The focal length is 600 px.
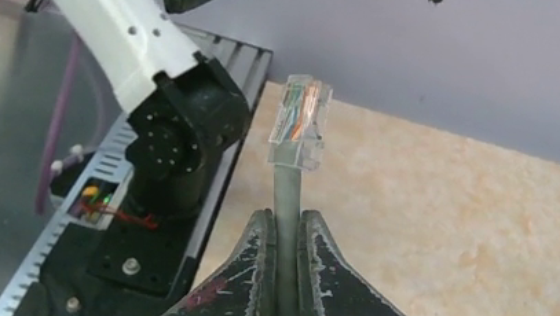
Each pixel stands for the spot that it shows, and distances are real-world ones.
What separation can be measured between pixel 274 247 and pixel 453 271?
1.639ft

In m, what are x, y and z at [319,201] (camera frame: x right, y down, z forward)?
(0.042, 0.044, 0.613)

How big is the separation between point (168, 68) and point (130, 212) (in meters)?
0.151

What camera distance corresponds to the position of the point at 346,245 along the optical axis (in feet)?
1.889

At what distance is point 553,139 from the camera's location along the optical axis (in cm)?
80.2

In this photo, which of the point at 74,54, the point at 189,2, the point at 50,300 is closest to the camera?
the point at 189,2

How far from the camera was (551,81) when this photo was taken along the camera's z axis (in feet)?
2.453

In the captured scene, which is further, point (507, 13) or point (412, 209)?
point (507, 13)

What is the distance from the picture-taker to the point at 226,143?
485mm

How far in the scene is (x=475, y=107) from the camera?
79.4cm

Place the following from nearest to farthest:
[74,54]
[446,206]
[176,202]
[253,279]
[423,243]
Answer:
1. [253,279]
2. [176,202]
3. [423,243]
4. [446,206]
5. [74,54]

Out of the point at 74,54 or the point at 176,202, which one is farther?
the point at 74,54

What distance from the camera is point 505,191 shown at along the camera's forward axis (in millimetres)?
688

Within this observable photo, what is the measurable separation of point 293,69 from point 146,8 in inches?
14.47

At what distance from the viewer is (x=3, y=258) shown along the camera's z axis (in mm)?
486

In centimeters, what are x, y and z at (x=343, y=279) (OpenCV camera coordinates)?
(1.1, 2.0, 9.9)

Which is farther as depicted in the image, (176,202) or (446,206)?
(446,206)

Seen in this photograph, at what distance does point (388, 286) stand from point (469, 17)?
1.180 ft

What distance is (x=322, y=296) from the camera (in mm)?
92

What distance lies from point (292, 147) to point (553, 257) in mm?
572

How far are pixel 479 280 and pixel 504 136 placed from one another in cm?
30.3

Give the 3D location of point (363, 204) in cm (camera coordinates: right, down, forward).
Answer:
(8.9, 4.8, 62.4)

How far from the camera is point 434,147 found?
0.724 m
